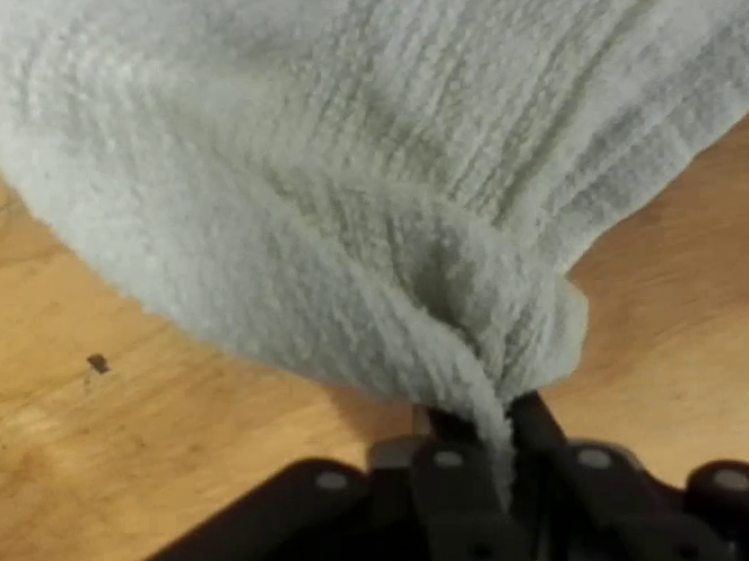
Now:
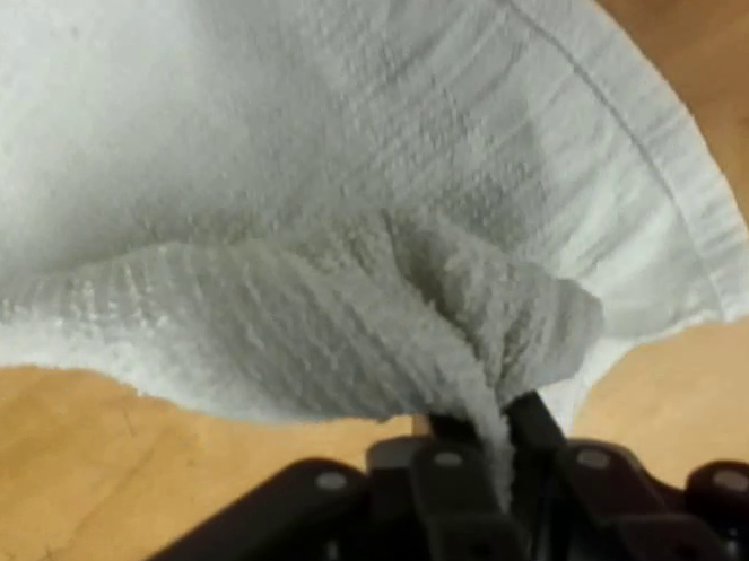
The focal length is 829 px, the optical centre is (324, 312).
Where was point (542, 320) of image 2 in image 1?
moved
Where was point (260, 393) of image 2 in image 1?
moved
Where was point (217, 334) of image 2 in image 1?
moved
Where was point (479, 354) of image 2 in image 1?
moved
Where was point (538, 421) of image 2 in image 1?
on the gripper
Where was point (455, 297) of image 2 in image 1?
moved
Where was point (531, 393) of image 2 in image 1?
on the gripper
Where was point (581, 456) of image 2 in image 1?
on the gripper
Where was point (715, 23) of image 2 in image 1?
out of view
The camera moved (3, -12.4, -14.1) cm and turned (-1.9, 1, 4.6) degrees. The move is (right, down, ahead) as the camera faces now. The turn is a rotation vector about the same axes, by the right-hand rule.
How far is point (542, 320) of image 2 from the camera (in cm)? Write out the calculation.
Same point in image 1: it moved, so can't triangulate
Estimated depth ≈ 15.8 cm
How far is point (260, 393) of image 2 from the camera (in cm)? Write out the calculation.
Same point in image 1: it moved, so can't triangulate
Estimated depth ≈ 15.8 cm
